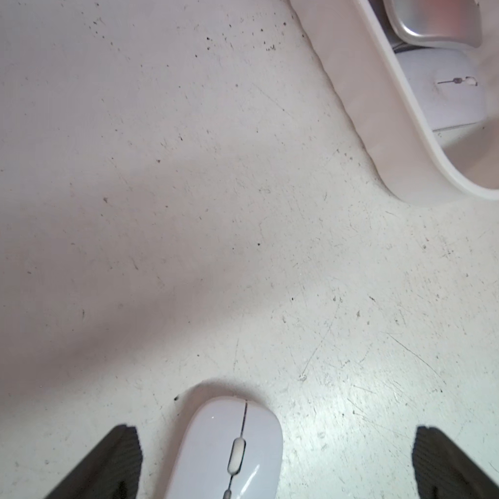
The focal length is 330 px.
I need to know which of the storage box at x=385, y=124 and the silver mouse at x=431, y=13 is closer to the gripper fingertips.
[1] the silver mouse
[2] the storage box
2
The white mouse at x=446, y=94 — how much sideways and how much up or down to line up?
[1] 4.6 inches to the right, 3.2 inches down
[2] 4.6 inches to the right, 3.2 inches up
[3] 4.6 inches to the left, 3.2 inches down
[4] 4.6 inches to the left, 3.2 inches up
2
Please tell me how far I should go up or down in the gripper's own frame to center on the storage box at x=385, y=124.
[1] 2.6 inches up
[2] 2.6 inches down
1
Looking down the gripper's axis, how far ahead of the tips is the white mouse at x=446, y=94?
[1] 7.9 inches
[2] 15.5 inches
1
